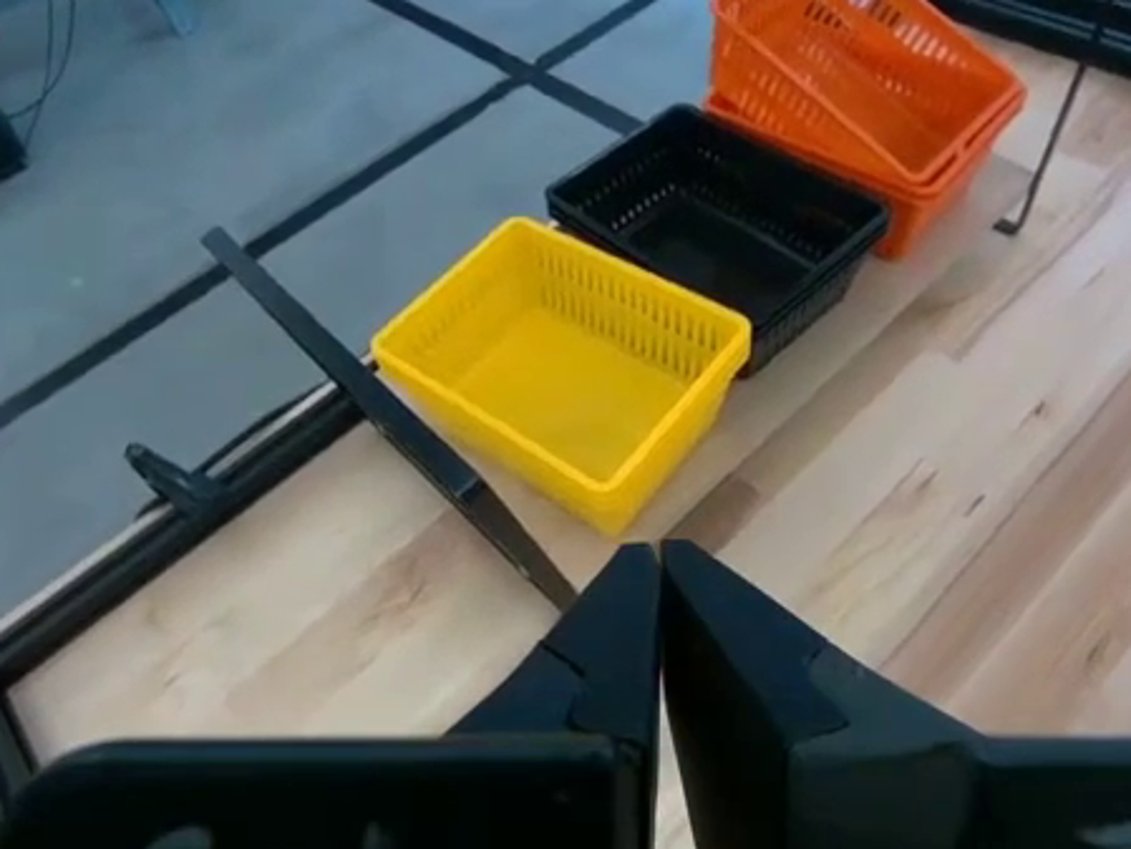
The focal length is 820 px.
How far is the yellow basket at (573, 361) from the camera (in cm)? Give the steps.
Real size ≈ 12.2 cm
Opposite edges: (492, 458), (619, 260)
Size in the image = √((619 - 492)² + (458 - 260)²) = 235 px
Depth = focal length · real size / size in the image = 820 · 12.2 / 235 = 42.6 cm
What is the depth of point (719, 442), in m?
0.48
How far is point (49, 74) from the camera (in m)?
2.58
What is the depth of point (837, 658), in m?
0.07
